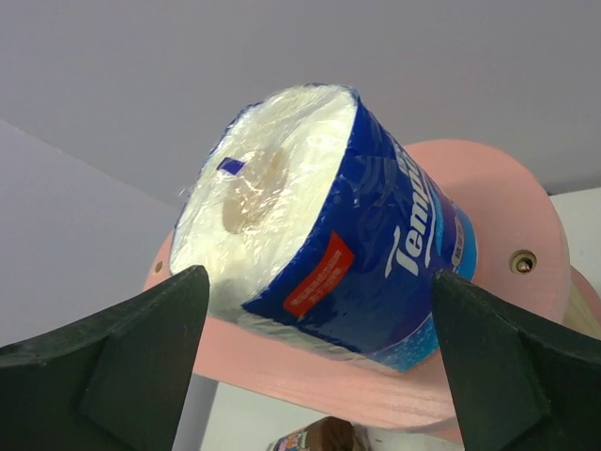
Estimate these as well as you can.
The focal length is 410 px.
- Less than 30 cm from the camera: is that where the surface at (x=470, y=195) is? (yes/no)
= Yes
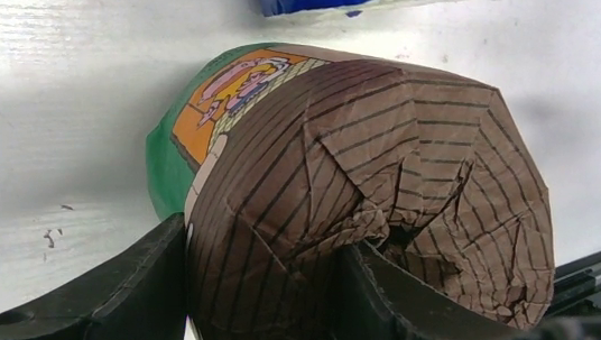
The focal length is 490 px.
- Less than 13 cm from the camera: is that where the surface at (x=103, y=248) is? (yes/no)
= No
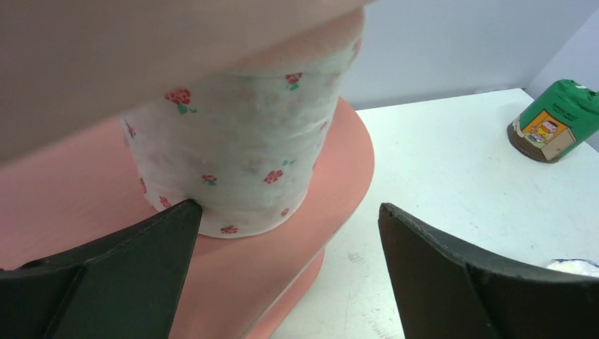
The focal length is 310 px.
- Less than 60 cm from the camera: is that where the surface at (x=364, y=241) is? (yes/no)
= Yes
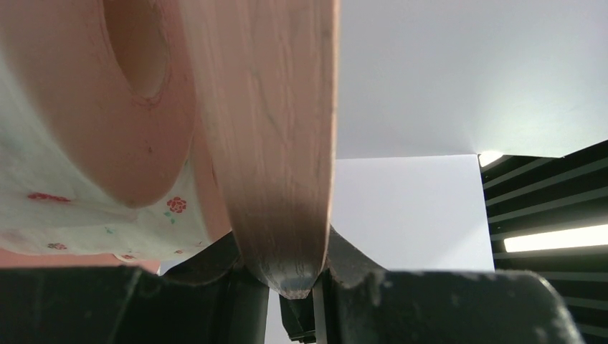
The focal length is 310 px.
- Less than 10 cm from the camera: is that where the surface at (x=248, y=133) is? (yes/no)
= Yes
